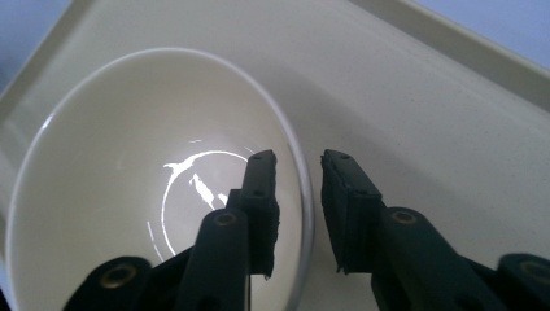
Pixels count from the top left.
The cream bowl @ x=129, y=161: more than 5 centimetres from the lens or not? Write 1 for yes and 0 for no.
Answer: 1
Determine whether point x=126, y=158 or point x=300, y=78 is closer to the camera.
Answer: Point x=126, y=158
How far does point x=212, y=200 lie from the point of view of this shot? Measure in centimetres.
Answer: Approx. 13.9 centimetres
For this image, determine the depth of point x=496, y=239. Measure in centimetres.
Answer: Approx. 11.6 centimetres
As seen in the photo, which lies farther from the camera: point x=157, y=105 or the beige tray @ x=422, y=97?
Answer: The beige tray @ x=422, y=97
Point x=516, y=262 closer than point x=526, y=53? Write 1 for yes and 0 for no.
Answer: 1
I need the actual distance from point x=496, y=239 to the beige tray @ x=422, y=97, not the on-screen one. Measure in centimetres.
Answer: Approx. 6.8 centimetres
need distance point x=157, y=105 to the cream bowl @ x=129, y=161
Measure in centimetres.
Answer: Approx. 3.3 centimetres
